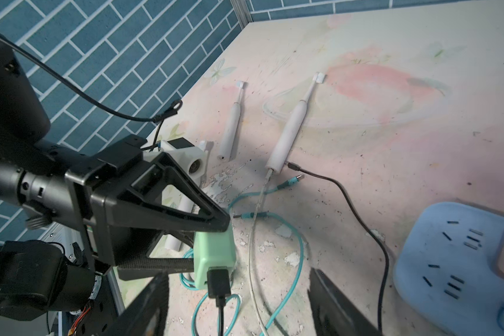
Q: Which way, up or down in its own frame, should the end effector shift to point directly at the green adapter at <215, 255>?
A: down
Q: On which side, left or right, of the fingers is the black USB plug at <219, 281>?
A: left
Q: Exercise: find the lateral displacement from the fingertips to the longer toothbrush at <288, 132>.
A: 87 mm to the right
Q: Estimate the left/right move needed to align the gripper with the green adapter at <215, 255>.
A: 13 mm to the left
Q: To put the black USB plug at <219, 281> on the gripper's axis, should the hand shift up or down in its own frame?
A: down
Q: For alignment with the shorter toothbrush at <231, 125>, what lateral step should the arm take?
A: 7 mm to the left
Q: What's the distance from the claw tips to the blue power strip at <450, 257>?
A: approx. 203 mm
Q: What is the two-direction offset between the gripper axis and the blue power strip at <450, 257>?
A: 186 mm to the right; 55 mm down
